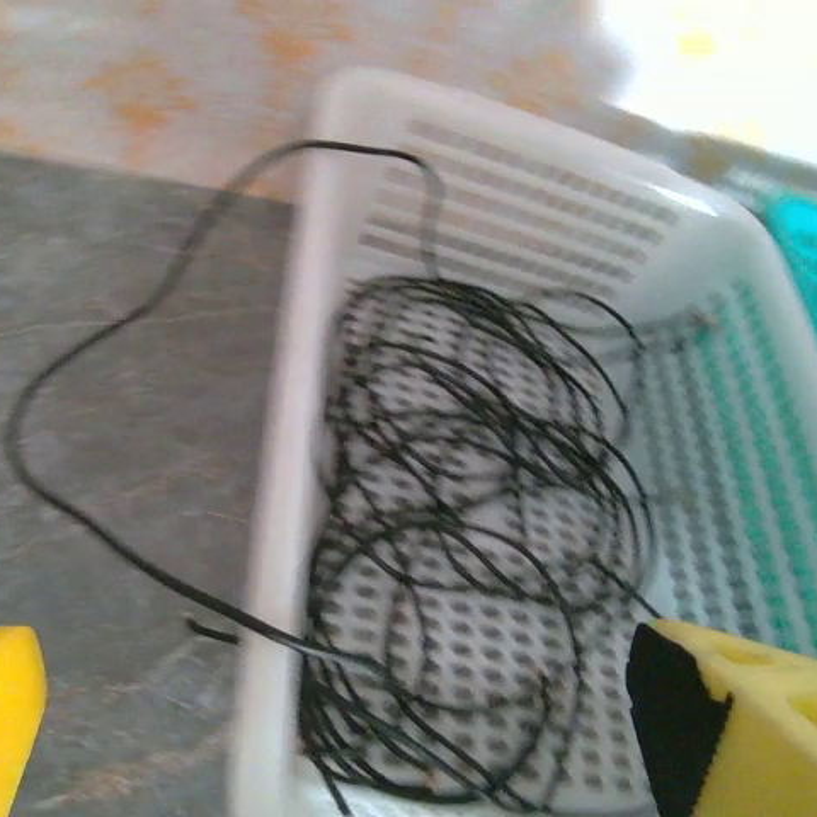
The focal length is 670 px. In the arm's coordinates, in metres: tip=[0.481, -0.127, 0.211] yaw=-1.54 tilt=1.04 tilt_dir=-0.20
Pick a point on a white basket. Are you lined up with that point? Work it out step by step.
White basket: pixel (744, 438)
Going straight down, the gripper lands at: (149, 756)
Gap right in the image ≈ 0.266 m
Gap up in the image ≈ 0.144 m
Image right, in the arm's axes = (cos(yaw), sin(yaw)) = (cos(-1.54), sin(-1.54)) = (0.031, -1.000)
Image up, in the arm's axes = (-sin(yaw), cos(yaw)) = (1.000, 0.031)
Move = gap right * image right + gap up * image up = 0.266 * (0.031, -1.000) + 0.144 * (1.000, 0.031) = (0.152, -0.262) m
Target = tip + move = (0.481, -0.127) + (0.152, -0.262) = (0.633, -0.389) m
Distance to move = sqrt(0.152^2 + (-0.262)^2) = 0.303 m
Lined up (within 0.02 m)? 0.303 >= 0.02, so no
